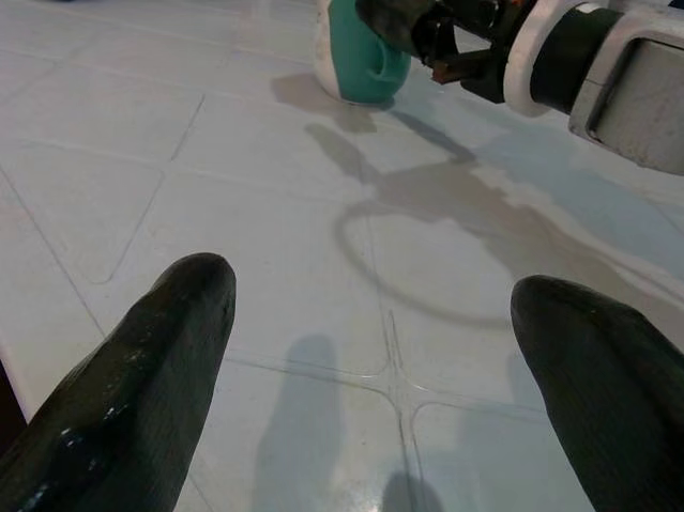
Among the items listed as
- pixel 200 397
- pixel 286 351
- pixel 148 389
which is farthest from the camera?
pixel 286 351

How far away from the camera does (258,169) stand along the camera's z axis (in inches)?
9.80

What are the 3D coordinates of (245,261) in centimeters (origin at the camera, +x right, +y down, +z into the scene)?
(-4.2, 0.3, 19.3)

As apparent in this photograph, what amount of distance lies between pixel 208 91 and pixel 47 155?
0.12 metres

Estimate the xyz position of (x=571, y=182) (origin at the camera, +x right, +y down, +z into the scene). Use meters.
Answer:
(0.159, -0.051, 0.300)

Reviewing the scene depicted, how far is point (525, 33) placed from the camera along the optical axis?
0.20 m

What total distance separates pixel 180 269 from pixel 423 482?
9.9 cm

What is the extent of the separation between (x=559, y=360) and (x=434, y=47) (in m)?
0.20

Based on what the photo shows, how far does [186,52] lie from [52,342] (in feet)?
0.98

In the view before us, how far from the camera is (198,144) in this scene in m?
0.26

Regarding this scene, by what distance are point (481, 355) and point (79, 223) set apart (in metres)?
0.18

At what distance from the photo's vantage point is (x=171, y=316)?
2.79 inches

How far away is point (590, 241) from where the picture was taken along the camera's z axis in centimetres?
24.9

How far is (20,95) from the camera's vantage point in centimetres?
27.1

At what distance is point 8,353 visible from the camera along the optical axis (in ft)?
0.48

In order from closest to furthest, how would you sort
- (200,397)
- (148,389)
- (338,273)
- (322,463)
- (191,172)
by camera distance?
(148,389) < (200,397) < (322,463) < (338,273) < (191,172)

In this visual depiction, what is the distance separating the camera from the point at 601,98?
0.627 feet

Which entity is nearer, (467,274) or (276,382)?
(276,382)

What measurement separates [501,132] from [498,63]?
0.443 feet

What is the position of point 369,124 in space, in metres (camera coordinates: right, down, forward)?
(0.020, -0.096, 0.317)

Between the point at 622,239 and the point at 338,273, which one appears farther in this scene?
the point at 622,239

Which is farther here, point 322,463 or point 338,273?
point 338,273

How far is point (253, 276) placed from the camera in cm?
18.7
